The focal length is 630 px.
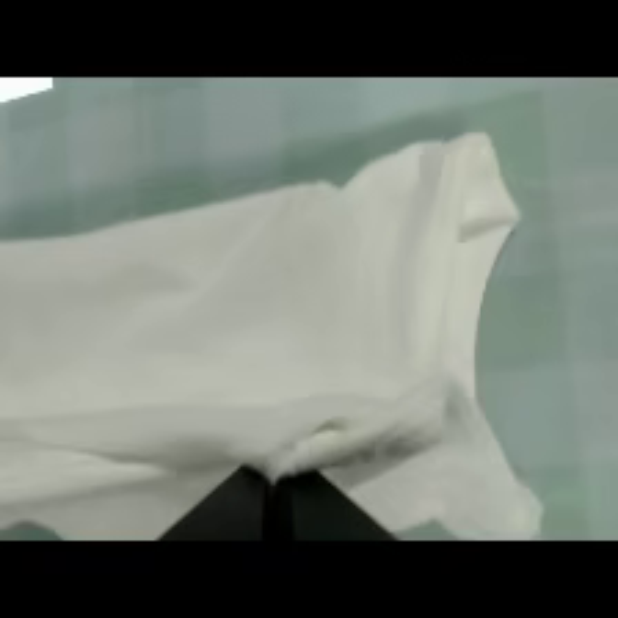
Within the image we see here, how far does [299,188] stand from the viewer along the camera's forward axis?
30.4 centimetres

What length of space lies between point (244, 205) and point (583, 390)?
0.177m

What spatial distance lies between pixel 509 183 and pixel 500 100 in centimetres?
4.1

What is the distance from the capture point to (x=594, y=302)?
28.0 cm

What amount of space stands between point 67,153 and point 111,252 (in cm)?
8.0

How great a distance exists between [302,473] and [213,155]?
0.214 m

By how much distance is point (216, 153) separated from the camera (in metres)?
0.334

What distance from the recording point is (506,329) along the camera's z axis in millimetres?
288

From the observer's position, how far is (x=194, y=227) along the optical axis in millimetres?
314

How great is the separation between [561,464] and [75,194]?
0.929ft

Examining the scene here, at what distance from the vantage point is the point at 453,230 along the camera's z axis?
28.3 cm

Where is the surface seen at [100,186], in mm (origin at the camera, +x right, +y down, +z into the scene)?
(-93, -87, 351)

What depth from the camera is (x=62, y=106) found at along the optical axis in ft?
1.189

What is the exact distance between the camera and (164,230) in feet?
1.042

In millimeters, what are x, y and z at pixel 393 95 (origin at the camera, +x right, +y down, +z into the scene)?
(62, -123, 313)

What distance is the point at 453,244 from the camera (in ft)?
0.930

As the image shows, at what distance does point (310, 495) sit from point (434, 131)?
0.217 meters

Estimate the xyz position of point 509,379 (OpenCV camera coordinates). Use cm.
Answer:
(10.8, 1.6, 28.5)
